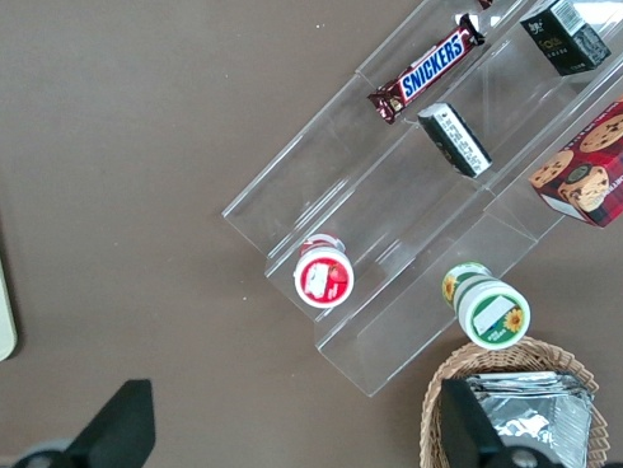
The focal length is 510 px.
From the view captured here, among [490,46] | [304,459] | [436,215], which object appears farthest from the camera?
[304,459]

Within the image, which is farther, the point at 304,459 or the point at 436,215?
the point at 304,459

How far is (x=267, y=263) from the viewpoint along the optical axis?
0.611 metres

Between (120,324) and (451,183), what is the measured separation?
0.438 metres

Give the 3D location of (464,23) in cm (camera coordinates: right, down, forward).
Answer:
(15.2, -21.0, 48.9)

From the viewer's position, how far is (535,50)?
547 millimetres

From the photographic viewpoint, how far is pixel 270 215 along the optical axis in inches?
23.71

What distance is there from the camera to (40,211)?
60.6 cm

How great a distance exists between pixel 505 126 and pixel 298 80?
24.6 centimetres

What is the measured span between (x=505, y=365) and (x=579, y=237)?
7.03 inches

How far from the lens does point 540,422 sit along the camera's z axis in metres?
0.569

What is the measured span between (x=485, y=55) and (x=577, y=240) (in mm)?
250

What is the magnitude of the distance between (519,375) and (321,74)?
16.37 inches

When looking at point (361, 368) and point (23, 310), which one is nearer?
point (361, 368)

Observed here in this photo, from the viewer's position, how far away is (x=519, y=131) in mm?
570

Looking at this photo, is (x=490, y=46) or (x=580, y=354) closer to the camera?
(x=490, y=46)

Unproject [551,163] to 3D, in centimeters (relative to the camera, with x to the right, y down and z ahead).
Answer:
(19.5, -5.8, 40.3)

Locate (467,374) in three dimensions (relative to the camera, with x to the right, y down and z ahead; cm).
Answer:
(19.3, 17.4, 62.8)

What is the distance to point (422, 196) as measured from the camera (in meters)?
0.595

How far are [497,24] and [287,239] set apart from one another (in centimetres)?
33.3

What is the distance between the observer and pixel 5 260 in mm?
620

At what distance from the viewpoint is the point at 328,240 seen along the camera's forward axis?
0.477m

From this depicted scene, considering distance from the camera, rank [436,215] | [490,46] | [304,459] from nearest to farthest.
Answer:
[490,46]
[436,215]
[304,459]
